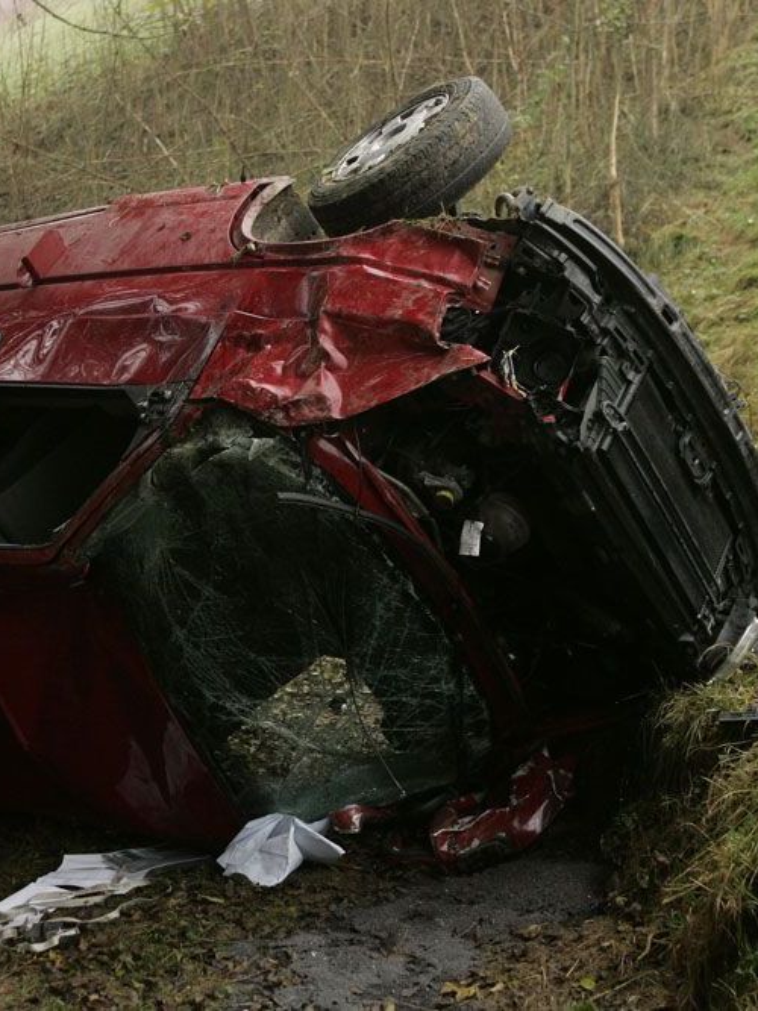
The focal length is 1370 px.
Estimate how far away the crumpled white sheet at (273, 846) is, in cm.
412.5
